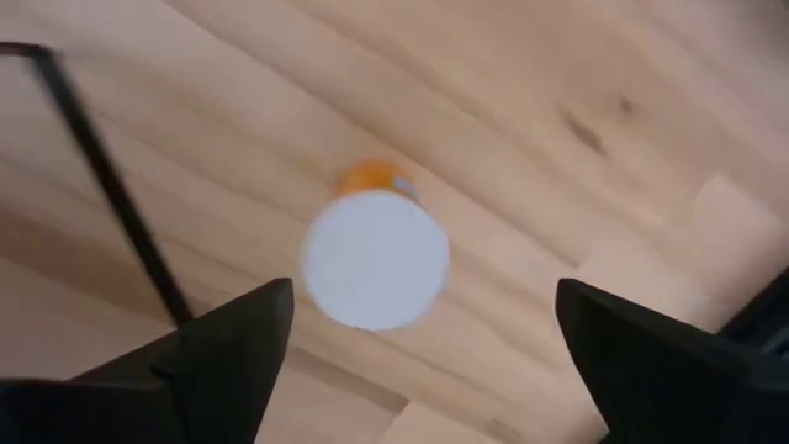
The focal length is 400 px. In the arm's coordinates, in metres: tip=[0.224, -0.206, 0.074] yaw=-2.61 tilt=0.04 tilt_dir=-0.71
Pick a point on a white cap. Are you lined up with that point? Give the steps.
White cap: pixel (376, 244)
Where the gripper would land: (426, 271)
Offset right in the picture: about -0.015 m
Offset up in the picture: about 0.008 m
Picture right, in the arm's axes = (cos(yaw), sin(yaw)) = (cos(-2.61), sin(-2.61)) = (-0.862, -0.507)
Picture up, in the arm's axes = (-sin(yaw), cos(yaw)) = (0.507, -0.862)
Move = offset right * picture right + offset up * picture up = -0.015 * (-0.862, -0.507) + 0.008 * (0.507, -0.862) = (0.017, 0.001) m
Goal = tip + move = (0.224, -0.206) + (0.017, 0.001) = (0.241, -0.205) m
Distance to move = sqrt(0.017^2 + 0.001^2) = 0.017 m
Lined up (within 0.02 m)? 0.017 < 0.02, so yes
